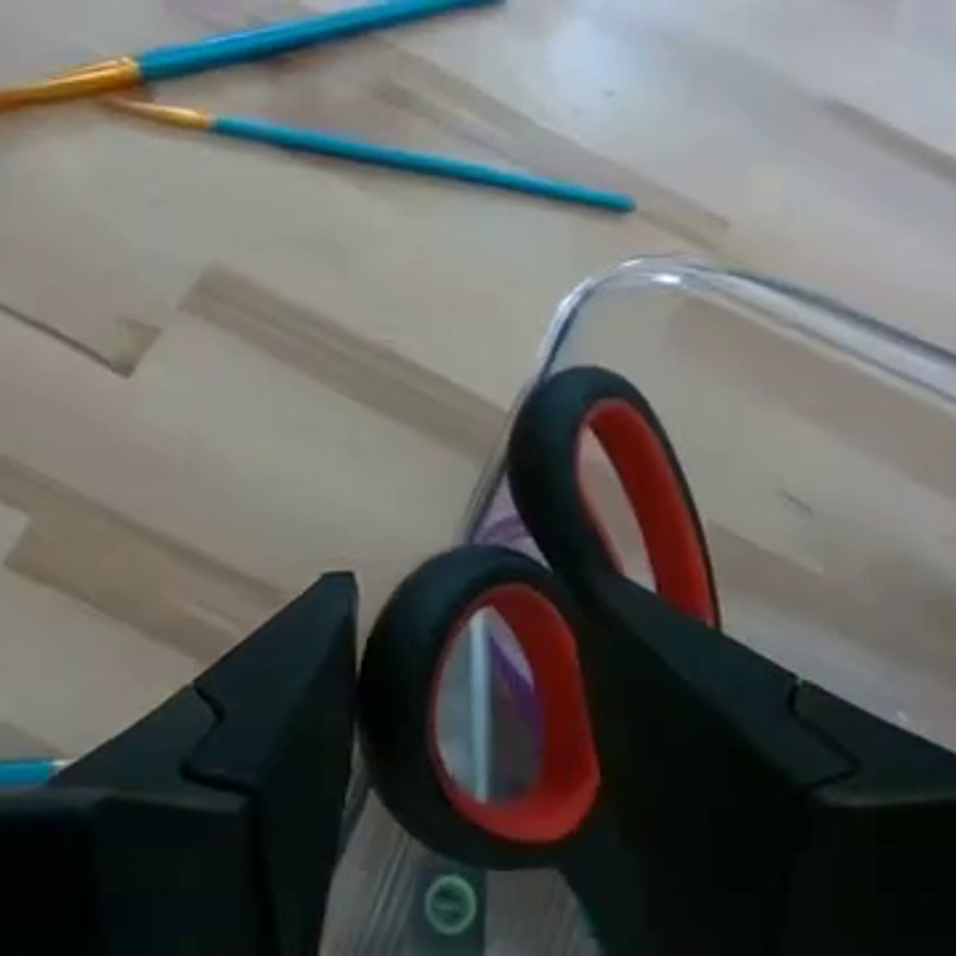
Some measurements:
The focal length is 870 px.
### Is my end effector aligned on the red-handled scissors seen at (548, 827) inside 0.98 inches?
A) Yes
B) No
B

